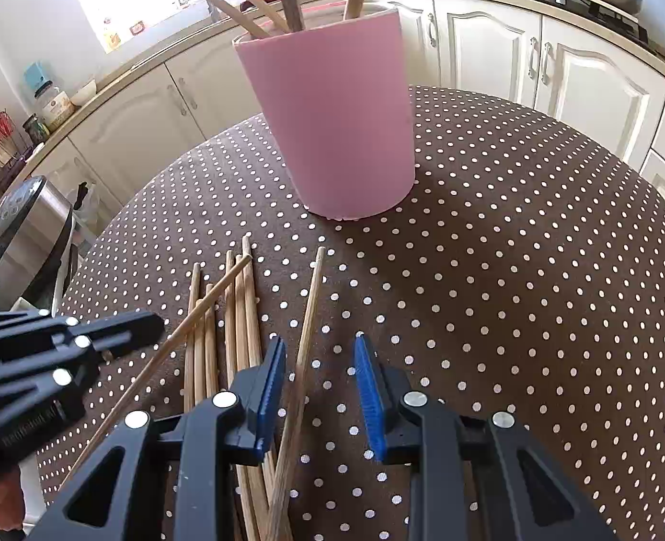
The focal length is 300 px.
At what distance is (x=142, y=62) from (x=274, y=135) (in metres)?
1.19

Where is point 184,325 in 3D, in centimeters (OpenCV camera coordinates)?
(-8.1, 3.1, 14.7)

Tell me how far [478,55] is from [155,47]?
151.2 centimetres

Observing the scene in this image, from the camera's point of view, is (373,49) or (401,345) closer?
(373,49)

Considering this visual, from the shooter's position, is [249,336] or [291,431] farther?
[249,336]

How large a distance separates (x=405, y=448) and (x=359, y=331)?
0.265 feet

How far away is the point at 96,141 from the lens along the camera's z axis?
744 mm

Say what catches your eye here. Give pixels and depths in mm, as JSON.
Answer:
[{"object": "single chopstick", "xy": [305, 330], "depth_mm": 141}, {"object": "bench", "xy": [533, 261], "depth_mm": 139}, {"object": "pink cup", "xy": [338, 117], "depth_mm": 120}]

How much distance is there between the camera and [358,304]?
0.15m

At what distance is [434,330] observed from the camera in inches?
5.29

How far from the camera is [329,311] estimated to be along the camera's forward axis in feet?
0.50

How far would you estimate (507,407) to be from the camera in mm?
105

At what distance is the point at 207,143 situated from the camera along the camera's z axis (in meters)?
0.28

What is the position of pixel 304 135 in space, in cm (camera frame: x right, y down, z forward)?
(-1.3, -6.6, 13.3)

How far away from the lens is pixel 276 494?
98 mm

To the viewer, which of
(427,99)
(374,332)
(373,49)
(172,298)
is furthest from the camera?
(427,99)

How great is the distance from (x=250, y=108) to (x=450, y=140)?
3.609 feet

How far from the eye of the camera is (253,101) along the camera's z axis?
1.03 meters
